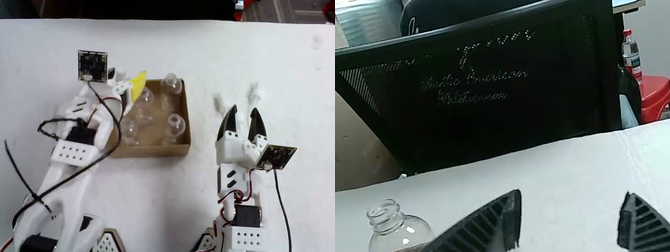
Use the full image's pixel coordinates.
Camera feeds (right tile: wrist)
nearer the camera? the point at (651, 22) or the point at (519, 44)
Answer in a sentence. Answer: The point at (519, 44) is in front.
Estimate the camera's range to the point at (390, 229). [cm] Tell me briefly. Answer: Looks like 22.9 cm.
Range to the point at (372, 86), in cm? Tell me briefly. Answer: 58.9 cm or so.
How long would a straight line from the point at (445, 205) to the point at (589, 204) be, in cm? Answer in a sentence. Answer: They're about 16.7 cm apart.
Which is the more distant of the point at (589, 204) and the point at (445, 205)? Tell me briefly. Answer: The point at (445, 205), by depth.
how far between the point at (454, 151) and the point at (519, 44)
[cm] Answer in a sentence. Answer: I'd say 25.8 cm.
